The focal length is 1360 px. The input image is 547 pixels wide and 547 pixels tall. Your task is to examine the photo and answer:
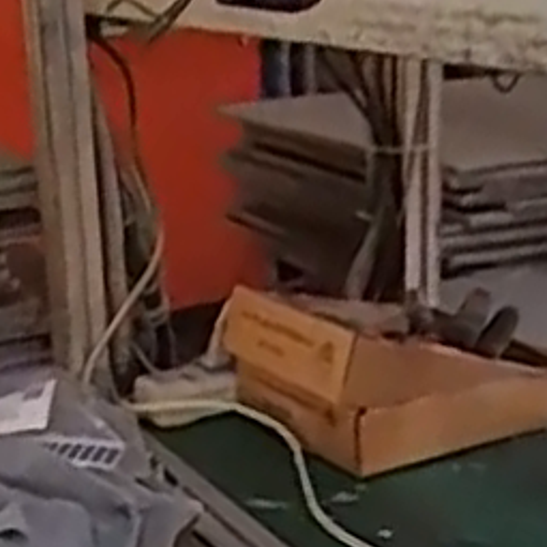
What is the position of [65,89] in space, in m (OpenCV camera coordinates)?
(-0.167, -0.148, 1.099)

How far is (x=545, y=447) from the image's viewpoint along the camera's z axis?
1115 millimetres

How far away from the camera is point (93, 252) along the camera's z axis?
1.146 m

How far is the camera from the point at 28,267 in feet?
4.159

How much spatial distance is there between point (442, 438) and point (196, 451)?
7.66 inches

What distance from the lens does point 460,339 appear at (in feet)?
3.579

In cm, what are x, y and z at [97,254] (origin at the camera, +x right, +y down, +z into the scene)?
(-14.8, -1.7, 115.1)

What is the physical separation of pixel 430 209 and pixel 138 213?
0.931 ft

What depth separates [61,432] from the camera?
107.2 centimetres

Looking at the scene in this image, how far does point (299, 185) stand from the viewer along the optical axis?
188.1 centimetres

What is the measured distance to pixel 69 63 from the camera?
1090 mm

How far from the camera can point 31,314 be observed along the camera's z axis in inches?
50.59

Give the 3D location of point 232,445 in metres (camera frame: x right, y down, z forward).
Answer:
(-0.032, 0.137, 1.089)

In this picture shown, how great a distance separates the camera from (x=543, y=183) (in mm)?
1632

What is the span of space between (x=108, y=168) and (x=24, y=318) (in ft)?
0.663

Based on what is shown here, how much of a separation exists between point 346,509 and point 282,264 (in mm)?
986

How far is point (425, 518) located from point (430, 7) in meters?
0.400

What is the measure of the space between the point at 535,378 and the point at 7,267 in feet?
1.615
